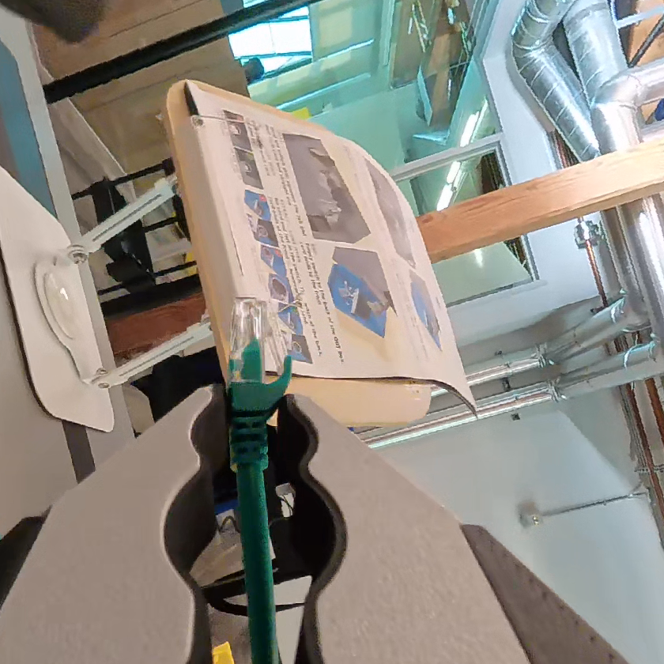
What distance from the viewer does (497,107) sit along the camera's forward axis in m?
4.514

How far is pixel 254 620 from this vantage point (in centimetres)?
13.5

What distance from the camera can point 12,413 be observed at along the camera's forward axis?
434 mm

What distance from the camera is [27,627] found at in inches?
2.64

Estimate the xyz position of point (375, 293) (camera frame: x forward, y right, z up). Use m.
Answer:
(0.651, 0.038, 0.030)

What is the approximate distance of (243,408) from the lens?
0.137m

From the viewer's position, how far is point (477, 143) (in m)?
4.452

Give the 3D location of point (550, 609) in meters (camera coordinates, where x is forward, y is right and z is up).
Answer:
(0.079, 0.027, -0.035)

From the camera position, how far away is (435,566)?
0.277 ft

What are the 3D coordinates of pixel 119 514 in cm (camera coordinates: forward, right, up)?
(8.9, -3.2, -2.7)

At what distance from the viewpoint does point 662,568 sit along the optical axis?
4.512 metres

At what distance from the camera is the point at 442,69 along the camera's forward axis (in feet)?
17.963
